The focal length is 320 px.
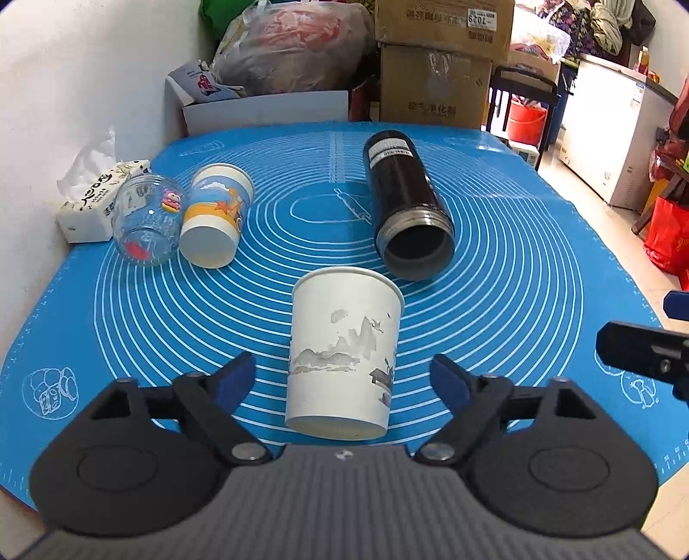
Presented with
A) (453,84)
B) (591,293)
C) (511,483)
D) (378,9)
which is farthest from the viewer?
(453,84)

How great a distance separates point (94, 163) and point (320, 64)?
1.543 ft

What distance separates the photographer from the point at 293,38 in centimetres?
52.0

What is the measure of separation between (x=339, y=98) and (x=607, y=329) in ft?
1.970

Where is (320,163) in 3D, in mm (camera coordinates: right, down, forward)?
(-36, -166, 429)

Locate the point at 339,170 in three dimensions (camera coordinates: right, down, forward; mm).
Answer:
(-10, -147, 411)

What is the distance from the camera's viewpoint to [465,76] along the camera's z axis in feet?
1.797

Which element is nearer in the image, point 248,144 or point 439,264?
point 439,264

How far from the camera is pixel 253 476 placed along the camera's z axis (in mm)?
51

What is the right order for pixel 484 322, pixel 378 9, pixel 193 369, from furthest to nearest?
pixel 378 9 > pixel 484 322 > pixel 193 369

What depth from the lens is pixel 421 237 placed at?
23.0 centimetres

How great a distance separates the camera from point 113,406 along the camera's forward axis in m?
0.073

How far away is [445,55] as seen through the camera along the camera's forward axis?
51.8 cm

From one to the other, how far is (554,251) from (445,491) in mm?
326

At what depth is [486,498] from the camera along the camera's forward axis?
0.043 meters

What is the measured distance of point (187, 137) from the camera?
0.569 m

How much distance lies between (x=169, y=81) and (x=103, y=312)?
1.808 ft

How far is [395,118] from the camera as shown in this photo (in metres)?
0.636

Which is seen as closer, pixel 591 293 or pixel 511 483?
pixel 511 483

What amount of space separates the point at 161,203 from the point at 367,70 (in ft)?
2.129

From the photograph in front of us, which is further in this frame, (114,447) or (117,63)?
(117,63)

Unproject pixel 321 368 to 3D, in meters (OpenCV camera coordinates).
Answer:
(-0.011, 0.039, 0.141)

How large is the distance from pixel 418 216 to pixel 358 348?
0.121 m
